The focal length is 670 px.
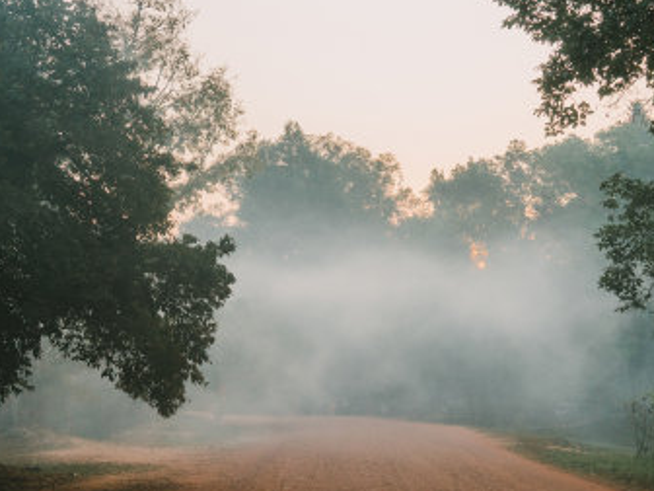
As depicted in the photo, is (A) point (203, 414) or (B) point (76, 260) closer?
(B) point (76, 260)

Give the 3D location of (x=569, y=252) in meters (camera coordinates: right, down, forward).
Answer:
(22.71, 0.66, 61.63)

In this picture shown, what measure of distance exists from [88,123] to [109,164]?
0.95 m

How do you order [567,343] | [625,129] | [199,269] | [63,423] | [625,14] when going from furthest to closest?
[625,129], [567,343], [63,423], [199,269], [625,14]

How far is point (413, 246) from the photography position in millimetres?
68337

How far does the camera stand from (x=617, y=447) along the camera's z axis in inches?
1179

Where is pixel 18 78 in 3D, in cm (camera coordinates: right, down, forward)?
(-628, -339, 1430)

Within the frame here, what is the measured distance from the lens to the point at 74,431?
3908cm

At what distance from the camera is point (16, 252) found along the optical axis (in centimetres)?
1408

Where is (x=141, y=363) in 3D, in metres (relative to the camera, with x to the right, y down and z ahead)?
(-4.10, 2.63, 15.19)

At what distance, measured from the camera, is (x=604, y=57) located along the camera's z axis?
14047mm

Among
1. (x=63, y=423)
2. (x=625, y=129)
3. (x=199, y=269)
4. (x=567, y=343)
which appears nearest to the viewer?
(x=199, y=269)

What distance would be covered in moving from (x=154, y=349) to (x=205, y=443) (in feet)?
46.7

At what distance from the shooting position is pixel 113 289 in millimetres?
14559

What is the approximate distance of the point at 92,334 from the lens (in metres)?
15.0

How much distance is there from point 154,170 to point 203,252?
7.53 ft

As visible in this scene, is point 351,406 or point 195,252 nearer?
point 195,252

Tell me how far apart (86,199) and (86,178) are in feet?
1.55

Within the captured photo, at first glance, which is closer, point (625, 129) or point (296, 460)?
point (296, 460)

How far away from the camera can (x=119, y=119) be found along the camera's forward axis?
619 inches

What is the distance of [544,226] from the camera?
66053 mm

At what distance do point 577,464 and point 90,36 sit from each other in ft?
49.9

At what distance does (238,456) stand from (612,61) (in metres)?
14.6
